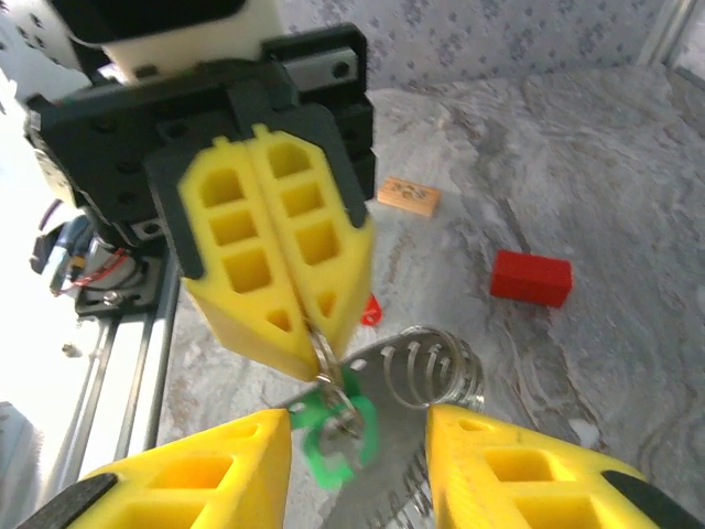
- Hooking the red block at x=531, y=276 and towing it leftward across the picture would take it which way, away from the centre or toward the centre?
- toward the centre
- If the red block at x=531, y=276 and the green key at x=331, y=439 swapped places, would the red block at x=531, y=276 end up farther right in the picture?
- no
- A robot reported the small wooden tag at x=408, y=196 as the less distant object compared with the green key at x=331, y=439. Was that report accurate?
- no
